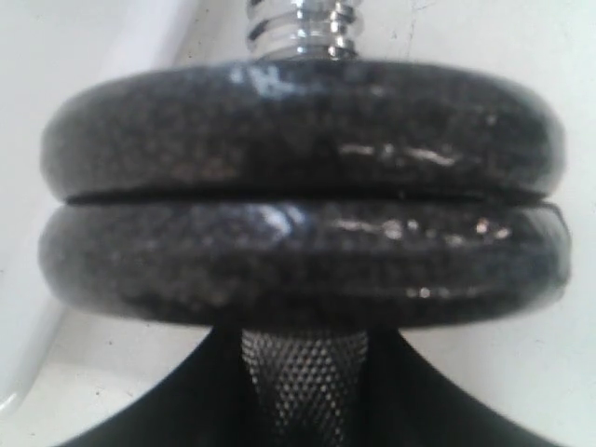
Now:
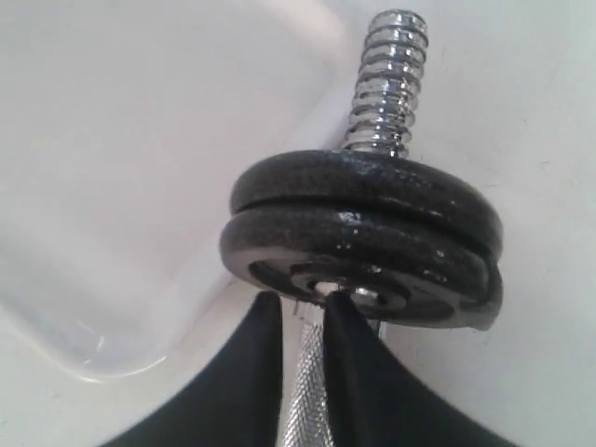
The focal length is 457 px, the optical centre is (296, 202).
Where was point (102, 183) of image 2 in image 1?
out of view
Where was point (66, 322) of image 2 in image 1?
out of view
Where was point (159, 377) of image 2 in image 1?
[56, 404]
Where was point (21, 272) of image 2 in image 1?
out of view
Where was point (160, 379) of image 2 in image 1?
[58, 406]
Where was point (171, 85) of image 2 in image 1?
out of view
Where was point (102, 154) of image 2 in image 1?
out of view
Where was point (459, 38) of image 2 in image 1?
out of view
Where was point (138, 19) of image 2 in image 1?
out of view
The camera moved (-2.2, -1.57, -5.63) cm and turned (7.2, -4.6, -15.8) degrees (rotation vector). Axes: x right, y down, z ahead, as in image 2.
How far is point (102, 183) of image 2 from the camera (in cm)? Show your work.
Match in image 1: out of view, so can't triangulate
Estimated depth ~ 21.2 cm
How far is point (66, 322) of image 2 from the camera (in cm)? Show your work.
Match in image 1: out of view, so can't triangulate
Estimated depth ~ 20.3 cm
